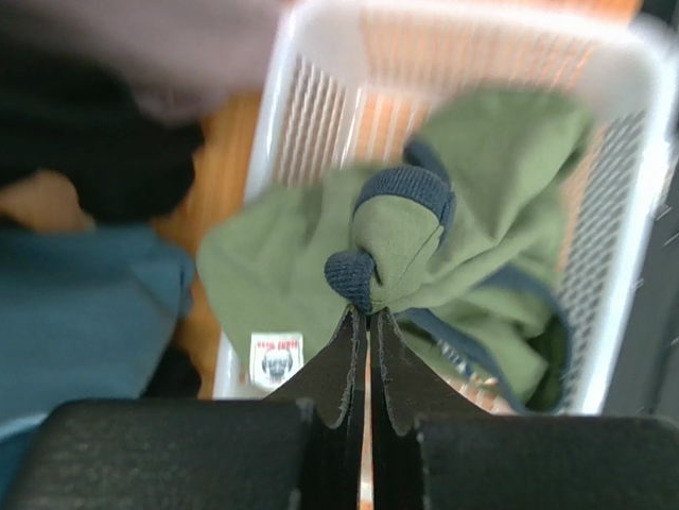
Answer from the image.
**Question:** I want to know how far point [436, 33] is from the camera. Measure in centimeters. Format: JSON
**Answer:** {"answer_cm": 32.0}

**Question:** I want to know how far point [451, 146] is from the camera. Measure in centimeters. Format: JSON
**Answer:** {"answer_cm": 35.5}

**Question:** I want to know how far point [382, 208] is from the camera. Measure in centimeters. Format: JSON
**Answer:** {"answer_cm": 15.6}

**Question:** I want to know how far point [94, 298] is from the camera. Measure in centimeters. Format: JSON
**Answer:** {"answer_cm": 33.7}

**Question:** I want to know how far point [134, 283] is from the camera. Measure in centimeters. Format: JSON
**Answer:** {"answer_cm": 38.2}

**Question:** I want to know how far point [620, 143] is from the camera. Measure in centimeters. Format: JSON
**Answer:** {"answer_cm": 29.6}

